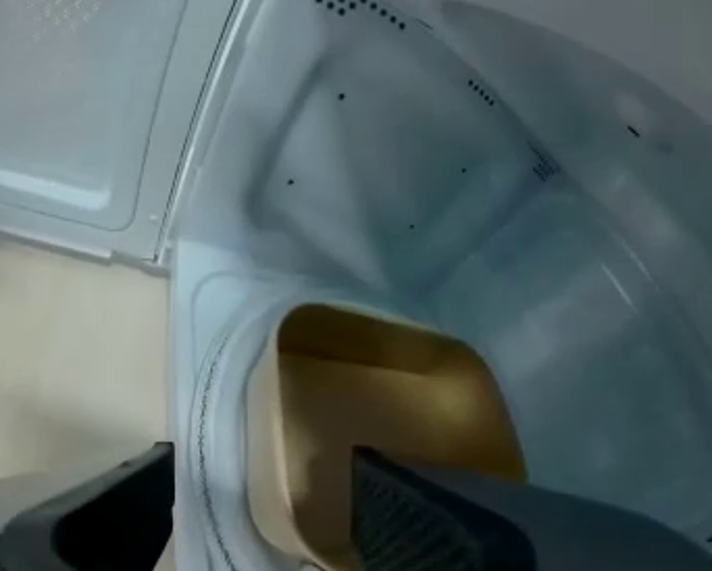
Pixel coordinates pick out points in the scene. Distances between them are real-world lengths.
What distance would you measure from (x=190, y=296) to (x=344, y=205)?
13.3cm

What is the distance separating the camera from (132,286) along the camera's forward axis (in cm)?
19.0

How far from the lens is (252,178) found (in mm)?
181

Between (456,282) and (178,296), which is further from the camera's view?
(456,282)

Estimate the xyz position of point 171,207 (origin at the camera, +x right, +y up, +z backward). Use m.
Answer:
(-0.114, 0.052, -0.173)

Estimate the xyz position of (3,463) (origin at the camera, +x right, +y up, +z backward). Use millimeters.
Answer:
(-172, -96, -80)

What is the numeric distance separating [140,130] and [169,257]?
9.6cm

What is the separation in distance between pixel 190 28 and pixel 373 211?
0.179 meters

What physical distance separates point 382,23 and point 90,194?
0.196 meters

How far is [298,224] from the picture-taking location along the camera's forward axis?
0.772ft

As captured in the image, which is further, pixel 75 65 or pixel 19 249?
pixel 19 249

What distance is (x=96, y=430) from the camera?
0.127 meters

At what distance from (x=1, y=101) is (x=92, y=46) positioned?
6.8 centimetres

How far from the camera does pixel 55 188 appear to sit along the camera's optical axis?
0.134 meters

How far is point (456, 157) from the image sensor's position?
9.29 inches

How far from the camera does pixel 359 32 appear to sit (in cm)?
13.4

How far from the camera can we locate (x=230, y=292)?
0.193 metres

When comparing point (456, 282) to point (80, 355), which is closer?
point (80, 355)

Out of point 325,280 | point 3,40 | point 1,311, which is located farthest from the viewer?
point 325,280

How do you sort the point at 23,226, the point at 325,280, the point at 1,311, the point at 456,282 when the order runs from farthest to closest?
1. the point at 456,282
2. the point at 325,280
3. the point at 23,226
4. the point at 1,311

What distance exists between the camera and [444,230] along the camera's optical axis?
29.3 cm

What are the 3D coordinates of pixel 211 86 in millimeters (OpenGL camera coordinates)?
(-66, 102, -131)

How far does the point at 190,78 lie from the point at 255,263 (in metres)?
0.132
